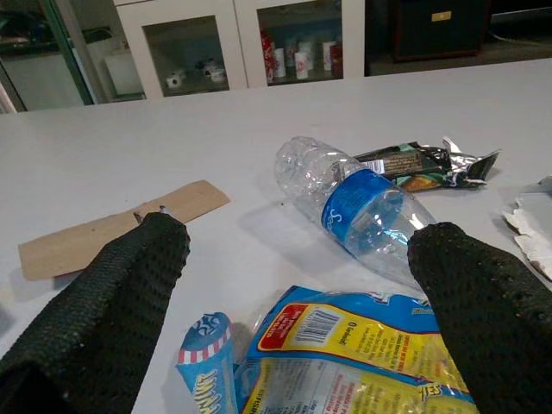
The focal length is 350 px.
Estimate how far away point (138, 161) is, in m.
0.406
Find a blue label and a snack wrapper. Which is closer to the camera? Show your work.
Blue label: at (360, 187), depth ≈ 20.6 cm
Snack wrapper: at (417, 167), depth ≈ 26.5 cm
Comparison: 20.6 < 26.5
Answer: blue label
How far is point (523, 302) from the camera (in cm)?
6.2
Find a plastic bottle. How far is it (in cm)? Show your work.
Pixel: (371, 216)
Endpoints: (336, 239), (378, 174)
Apparent size = sqrt((378 - 336)^2 + (239 - 174)^2) = 77 px
Actual size ≈ 4.7 cm
Depth = focal length * actual size / apparent size = 350 * 4.7 / 77 = 21.4 cm
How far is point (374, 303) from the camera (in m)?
0.166
